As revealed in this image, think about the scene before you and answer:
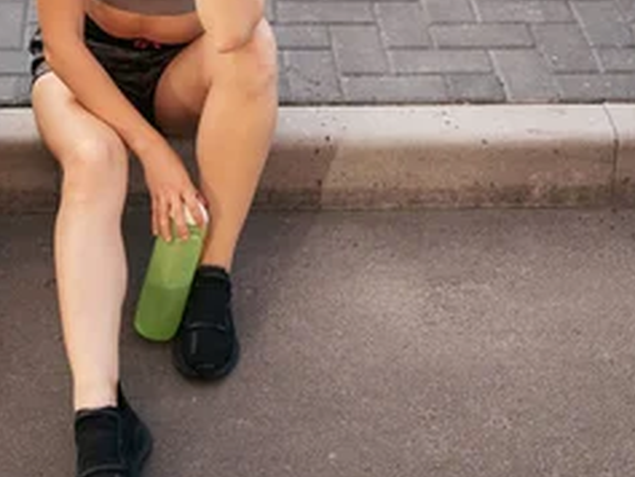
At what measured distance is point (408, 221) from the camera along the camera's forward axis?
436 centimetres

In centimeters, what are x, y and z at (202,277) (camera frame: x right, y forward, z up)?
(-29, 385, -10)

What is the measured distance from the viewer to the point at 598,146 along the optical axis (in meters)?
4.38

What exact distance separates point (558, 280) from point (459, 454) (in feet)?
2.48

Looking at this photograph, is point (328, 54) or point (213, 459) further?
point (328, 54)

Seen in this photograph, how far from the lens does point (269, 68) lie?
3740 millimetres

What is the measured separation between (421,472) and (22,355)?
3.35 ft

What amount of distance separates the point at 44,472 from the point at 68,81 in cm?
95

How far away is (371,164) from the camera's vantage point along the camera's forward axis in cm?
434

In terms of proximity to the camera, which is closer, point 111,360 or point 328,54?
point 111,360

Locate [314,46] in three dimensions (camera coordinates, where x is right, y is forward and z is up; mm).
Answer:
(-8, 4804, 594)

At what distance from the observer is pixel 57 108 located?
3792 mm

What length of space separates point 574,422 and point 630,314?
47 cm

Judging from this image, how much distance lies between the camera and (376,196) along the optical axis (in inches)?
173

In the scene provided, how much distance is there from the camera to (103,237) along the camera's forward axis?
3586mm

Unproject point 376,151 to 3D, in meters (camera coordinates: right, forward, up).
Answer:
(0.16, 4.32, 0.24)

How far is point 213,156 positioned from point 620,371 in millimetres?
1125

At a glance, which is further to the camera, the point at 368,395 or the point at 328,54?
the point at 328,54

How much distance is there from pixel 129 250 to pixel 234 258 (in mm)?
285

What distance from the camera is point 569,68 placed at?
4736 mm

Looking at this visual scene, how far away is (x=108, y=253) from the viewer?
3577mm
